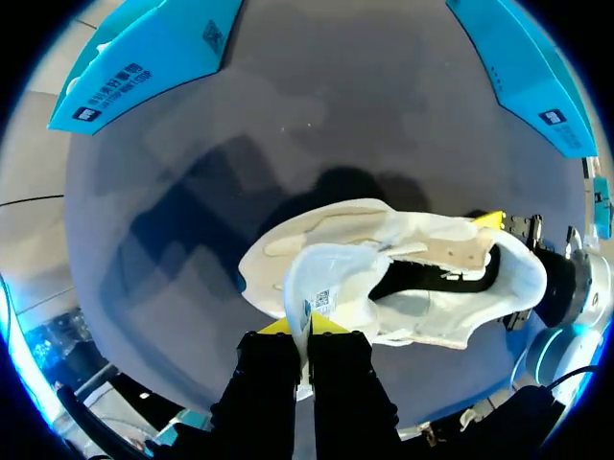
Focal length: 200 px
Depth of the point at column 160, row 352 from the viewer? A rough figure will do.
I'd say 257 mm.
Which would the camera see as farther away: the point at column 151, row 218 or the point at column 413, row 119?
The point at column 151, row 218 sits farther back.
is the point at column 196, row 159 closer than 90 mm to the camera
Nope.
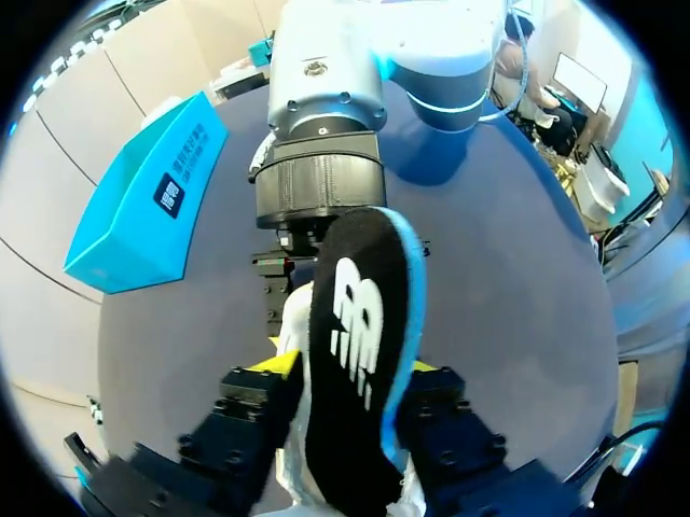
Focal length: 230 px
Depth of the point at column 161, row 256 from the viewer? A rough figure will do.
I'd say 233 mm.
Which would the camera see as farther away: the point at column 237, row 207 or the point at column 300, row 311?
The point at column 237, row 207 sits farther back.
is the point at column 521, row 381 closer than 300 mm to the camera
Yep.
